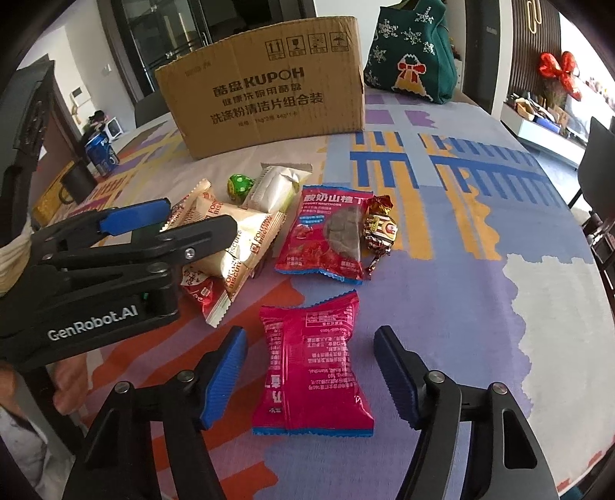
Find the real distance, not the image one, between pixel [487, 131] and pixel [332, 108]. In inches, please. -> approximately 9.6 inches
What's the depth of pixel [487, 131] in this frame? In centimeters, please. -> approximately 24.0 centimeters
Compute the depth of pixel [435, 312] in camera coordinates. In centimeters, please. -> approximately 12.4 centimeters
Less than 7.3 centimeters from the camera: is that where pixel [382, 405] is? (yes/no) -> no
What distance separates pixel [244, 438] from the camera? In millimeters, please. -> approximately 100 millimeters
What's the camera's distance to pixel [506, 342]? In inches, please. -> approximately 4.0 inches
